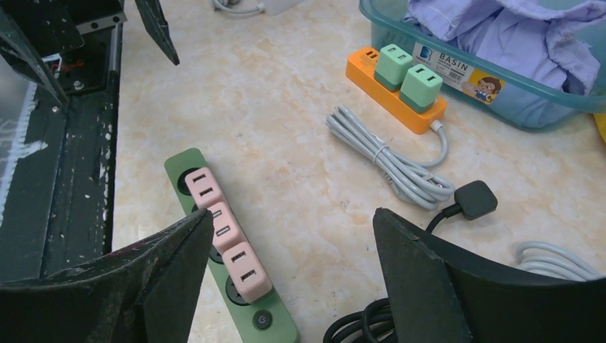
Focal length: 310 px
[request] Which direction, right or left, would the orange power strip at (362,58) travel in this view if relocated farther from the gripper on the same side?
A. left B. right
[reply] B
[request] If I poke the teal adapter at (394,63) on its right side, will it slide toward the centre of the photo?
A. yes B. no
[reply] A
[request] Would you agree or disagree with calling it a mistake to say the green socket strip at (188,161) is right of the gripper from the camera's view?
A. agree B. disagree
[reply] A
[request] If this photo were rotated 90 degrees counterclockwise, would the green socket strip at (188,161) be below or above the teal adapter?
A. below B. above
[reply] A
[request] Cropping in from just one edge, from which edge, bottom or top, would the teal adapter survive longer than the green socket strip at (188,161)?
A. top B. bottom
[reply] B
[request] Rotating the picture 90 degrees counterclockwise, which would sit farther right, the green socket strip at (188,161) or the teal adapter?
A. the teal adapter B. the green socket strip
[reply] B
